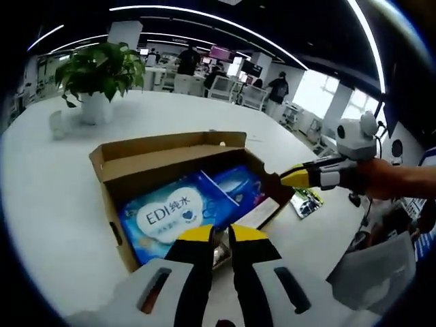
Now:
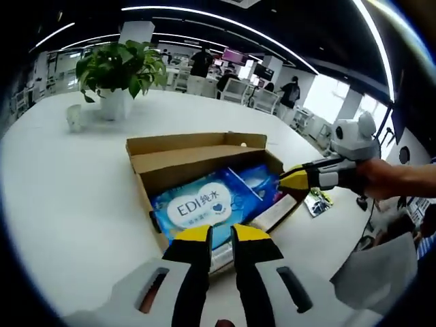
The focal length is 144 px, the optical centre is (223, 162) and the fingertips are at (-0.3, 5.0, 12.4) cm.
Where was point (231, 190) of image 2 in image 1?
[204, 195]
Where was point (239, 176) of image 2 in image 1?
[212, 180]
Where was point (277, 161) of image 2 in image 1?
[258, 160]
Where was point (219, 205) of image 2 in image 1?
[189, 212]
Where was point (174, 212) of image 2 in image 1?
[143, 221]
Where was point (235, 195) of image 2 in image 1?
[208, 200]
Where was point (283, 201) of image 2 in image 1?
[264, 205]
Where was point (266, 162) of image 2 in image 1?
[246, 162]
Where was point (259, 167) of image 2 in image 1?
[237, 168]
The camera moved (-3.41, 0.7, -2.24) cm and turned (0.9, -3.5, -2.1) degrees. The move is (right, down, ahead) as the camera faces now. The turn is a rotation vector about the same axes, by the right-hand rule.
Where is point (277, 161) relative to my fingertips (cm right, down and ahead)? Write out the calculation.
Match in image 1: (258, 160)
Lens distortion: too large to triangulate
Depth ≈ 32.2 cm
Right of the camera ≈ 12.7 cm
Down from the camera ≈ -0.3 cm
From the fingertips = (right, down, depth) - fingertips = (12.7, -0.3, 32.2) - (-0.3, 5.0, 12.4) = (13.0, -5.3, 19.8) cm
Between the fingers? no
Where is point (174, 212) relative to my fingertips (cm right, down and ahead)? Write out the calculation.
Match in image 1: (143, 221)
Lens distortion: too large to triangulate
Depth ≈ 20.2 cm
Right of the camera ≈ -7.6 cm
Down from the camera ≈ 7.7 cm
From the fingertips = (right, down, depth) - fingertips = (-7.6, 7.7, 20.2) - (-0.3, 5.0, 12.4) = (-7.3, 2.7, 7.8) cm
Between the fingers? no
